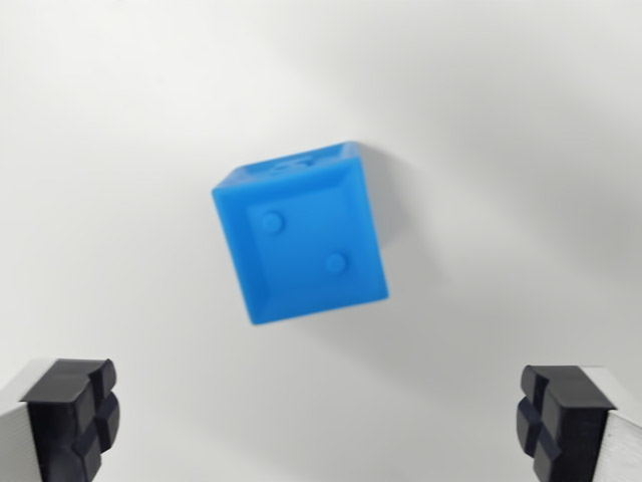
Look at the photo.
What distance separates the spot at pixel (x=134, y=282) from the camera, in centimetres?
Maybe 24.0 centimetres.
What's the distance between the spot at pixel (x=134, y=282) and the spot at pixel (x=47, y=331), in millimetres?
Approximately 51 millimetres.
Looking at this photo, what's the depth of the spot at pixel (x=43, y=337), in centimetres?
Maybe 24.8 centimetres.
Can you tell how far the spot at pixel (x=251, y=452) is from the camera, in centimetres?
26.6 centimetres, roughly.
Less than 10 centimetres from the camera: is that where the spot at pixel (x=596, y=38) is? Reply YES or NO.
NO
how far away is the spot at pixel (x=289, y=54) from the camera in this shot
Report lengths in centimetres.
Depth: 21.3 centimetres.
